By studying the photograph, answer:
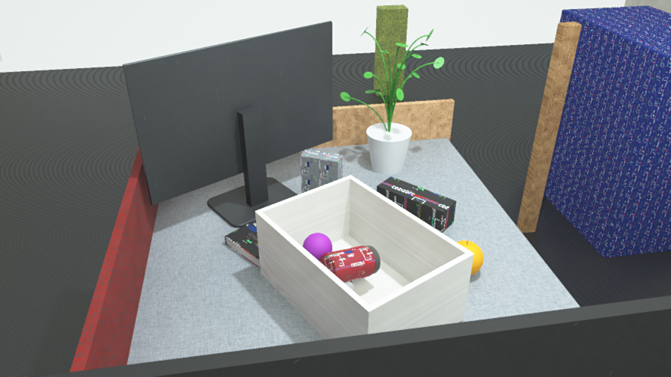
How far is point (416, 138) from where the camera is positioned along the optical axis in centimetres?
185.5

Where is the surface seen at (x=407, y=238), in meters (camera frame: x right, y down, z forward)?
(0.156, 0.107, 1.187)

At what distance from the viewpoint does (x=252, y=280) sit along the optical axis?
1.241 meters

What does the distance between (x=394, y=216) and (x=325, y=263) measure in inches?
7.43

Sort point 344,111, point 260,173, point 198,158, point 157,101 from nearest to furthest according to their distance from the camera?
point 157,101 → point 198,158 → point 260,173 → point 344,111

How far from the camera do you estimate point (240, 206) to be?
1.490m

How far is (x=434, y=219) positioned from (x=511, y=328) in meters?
0.790

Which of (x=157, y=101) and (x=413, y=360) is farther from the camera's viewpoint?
(x=157, y=101)

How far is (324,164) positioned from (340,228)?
16.1 cm

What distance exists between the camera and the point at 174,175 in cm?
132.2

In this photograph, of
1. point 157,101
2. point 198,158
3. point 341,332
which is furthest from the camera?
point 198,158

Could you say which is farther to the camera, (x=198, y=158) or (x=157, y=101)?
(x=198, y=158)

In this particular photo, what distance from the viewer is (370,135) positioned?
1.611 metres

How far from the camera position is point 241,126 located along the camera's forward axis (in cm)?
137.0

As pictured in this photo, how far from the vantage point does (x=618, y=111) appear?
2.571 meters

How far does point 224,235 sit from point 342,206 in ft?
1.033

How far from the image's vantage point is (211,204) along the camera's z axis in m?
1.497

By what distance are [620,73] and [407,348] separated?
241.3 cm

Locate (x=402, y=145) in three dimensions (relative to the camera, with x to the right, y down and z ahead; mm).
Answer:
(195, -125, 1599)

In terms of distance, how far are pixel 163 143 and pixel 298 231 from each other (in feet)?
1.216

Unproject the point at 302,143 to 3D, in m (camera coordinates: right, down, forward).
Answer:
(-0.092, -0.127, 1.548)

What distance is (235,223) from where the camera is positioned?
4.657ft
